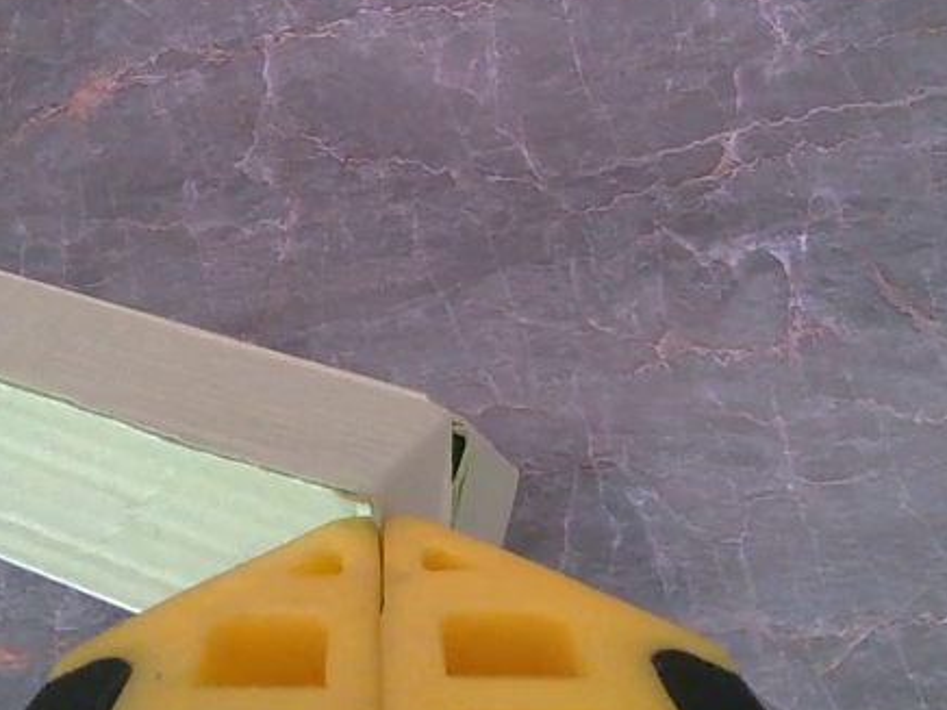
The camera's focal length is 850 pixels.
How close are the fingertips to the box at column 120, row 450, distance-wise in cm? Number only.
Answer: 5.7
